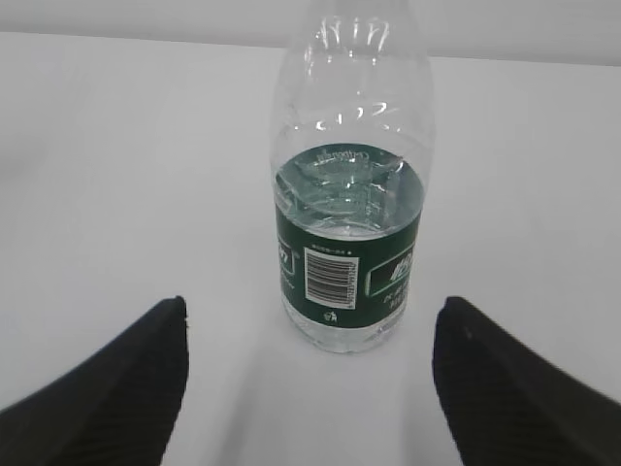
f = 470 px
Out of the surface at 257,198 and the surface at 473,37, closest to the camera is the surface at 257,198.
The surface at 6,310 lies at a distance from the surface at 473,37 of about 44 cm.
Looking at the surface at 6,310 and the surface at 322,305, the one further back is the surface at 6,310.
